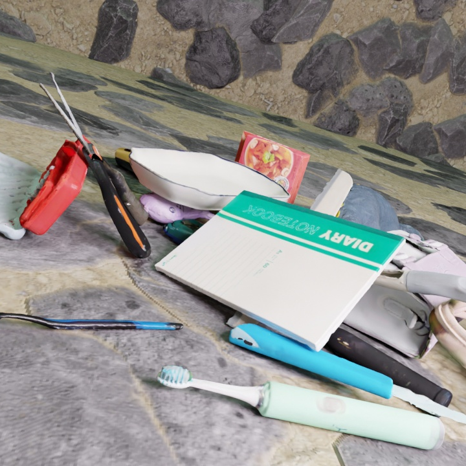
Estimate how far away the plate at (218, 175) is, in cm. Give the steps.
Opposite edges: (136, 176), (288, 192)
Actual size ≈ 21.2 cm
Apparent size = √((288 − 136)² + (192 − 176)²) = 153 px
Focal length ≈ 590 px
Depth = focal length × actual size / apparent size = 590 × 21.2 / 153 = 81.8 cm
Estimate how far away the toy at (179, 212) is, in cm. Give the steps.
Opposite edges: (139, 197), (209, 219)
Actual size ≈ 9.7 cm
Apparent size = √((209 − 139)² + (219 − 197)²) = 73 px
Depth = focal length × actual size / apparent size = 590 × 9.7 / 73 = 78.4 cm
